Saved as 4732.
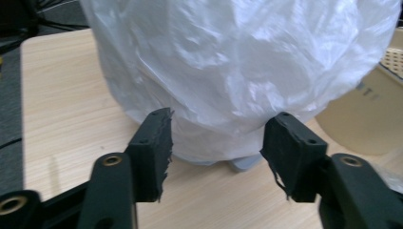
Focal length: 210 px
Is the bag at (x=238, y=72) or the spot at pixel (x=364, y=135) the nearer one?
bag at (x=238, y=72)
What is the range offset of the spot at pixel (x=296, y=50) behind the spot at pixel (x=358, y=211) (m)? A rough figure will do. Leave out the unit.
0.04
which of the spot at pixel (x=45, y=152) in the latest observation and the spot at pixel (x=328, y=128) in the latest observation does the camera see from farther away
spot at pixel (x=328, y=128) in the latest observation
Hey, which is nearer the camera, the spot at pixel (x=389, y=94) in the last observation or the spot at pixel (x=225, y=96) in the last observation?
spot at pixel (x=225, y=96) in the last observation
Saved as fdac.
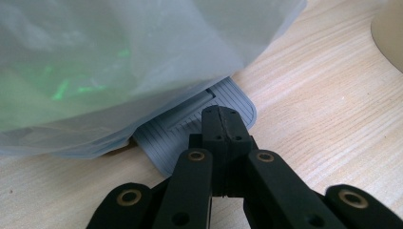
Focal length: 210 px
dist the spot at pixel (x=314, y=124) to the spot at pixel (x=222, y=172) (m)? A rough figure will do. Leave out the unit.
0.09
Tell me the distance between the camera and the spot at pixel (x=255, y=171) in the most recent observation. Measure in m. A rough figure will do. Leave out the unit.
0.06
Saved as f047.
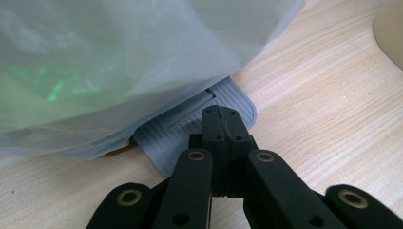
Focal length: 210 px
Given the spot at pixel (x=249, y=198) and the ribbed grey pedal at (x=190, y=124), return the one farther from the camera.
ribbed grey pedal at (x=190, y=124)
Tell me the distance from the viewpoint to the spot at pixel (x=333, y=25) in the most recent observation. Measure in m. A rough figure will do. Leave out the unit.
0.19
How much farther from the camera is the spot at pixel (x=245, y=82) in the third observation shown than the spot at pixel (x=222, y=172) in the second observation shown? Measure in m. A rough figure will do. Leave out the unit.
0.07
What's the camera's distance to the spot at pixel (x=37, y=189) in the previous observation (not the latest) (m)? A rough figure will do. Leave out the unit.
0.10
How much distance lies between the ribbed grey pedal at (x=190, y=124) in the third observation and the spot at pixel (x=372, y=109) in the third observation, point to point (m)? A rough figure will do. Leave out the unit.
0.13
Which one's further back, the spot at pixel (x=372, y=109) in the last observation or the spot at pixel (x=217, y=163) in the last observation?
spot at pixel (x=372, y=109) in the last observation
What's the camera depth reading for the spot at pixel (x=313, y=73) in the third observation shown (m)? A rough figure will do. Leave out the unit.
0.16
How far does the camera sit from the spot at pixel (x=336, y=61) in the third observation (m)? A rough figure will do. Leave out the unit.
0.17
